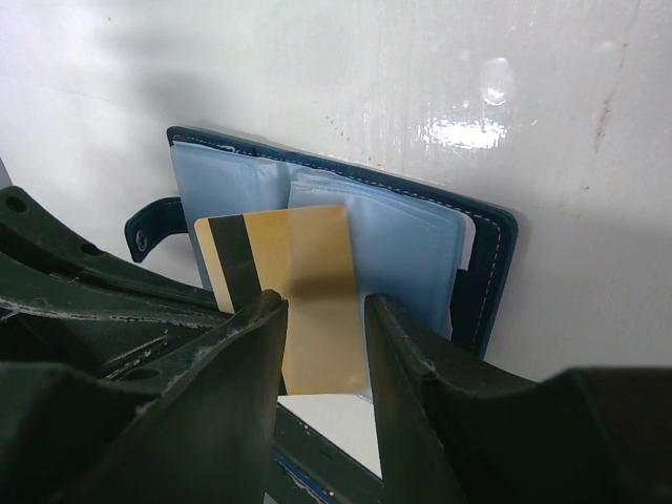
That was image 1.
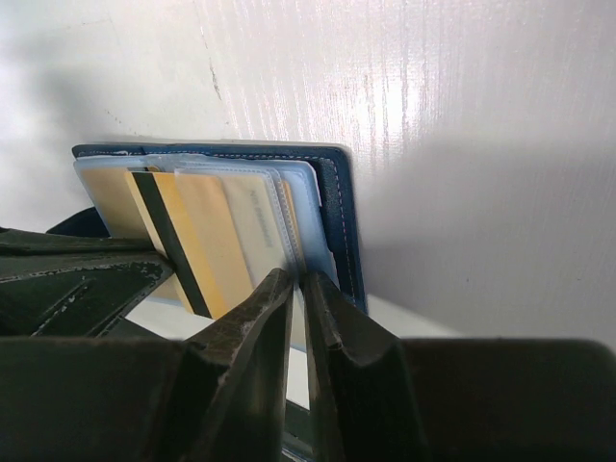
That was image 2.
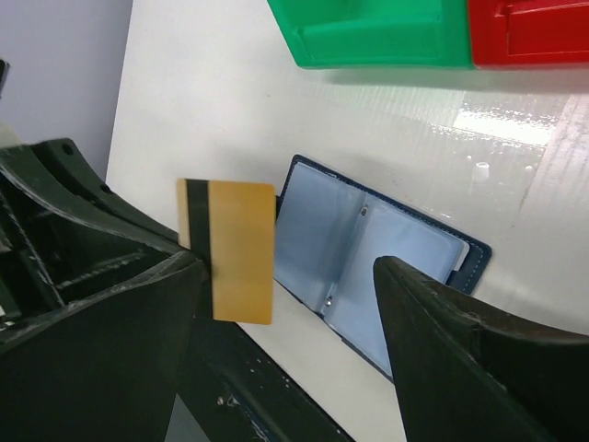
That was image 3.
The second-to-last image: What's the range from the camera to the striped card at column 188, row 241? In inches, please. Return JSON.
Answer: {"result_in": 6.7}
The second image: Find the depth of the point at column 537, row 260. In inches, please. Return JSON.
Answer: {"result_in": 4.1}
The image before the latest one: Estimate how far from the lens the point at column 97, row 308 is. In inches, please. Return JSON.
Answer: {"result_in": 6.8}
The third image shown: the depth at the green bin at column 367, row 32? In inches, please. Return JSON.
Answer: {"result_in": 7.7}
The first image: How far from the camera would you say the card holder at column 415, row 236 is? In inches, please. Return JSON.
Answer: {"result_in": 4.9}
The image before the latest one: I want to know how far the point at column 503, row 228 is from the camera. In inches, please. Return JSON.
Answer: {"result_in": 4.1}
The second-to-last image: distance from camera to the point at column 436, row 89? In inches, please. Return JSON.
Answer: {"result_in": 3.7}
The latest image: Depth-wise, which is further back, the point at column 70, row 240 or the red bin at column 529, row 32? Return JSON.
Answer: {"result": "point at column 70, row 240"}
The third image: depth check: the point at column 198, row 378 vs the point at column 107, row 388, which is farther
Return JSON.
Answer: {"result": "point at column 198, row 378"}
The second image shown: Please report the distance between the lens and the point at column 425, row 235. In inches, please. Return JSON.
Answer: {"result_in": 4.7}
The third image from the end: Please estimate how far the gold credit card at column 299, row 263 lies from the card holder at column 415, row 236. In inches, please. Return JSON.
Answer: {"result_in": 1.8}
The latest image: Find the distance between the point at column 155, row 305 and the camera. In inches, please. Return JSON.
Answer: {"result_in": 4.1}
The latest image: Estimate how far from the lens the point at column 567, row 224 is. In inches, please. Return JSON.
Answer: {"result_in": 6.6}
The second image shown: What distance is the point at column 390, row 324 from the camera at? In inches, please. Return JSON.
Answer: {"result_in": 5.9}
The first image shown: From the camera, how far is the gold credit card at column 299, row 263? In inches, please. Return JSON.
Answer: {"result_in": 5.9}
